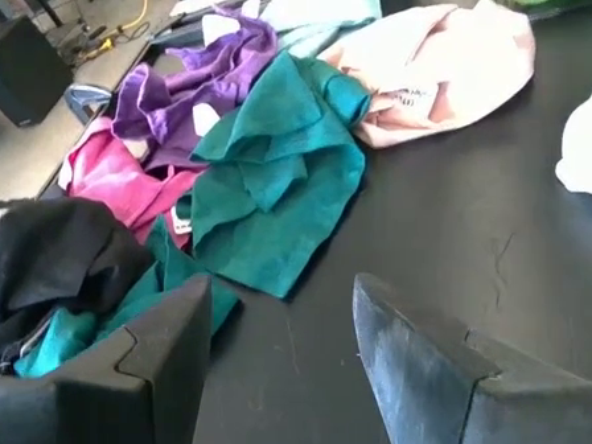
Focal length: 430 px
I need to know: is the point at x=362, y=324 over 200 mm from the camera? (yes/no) No
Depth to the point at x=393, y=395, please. 86 mm
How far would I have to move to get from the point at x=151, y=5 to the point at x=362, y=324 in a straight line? 4335 mm
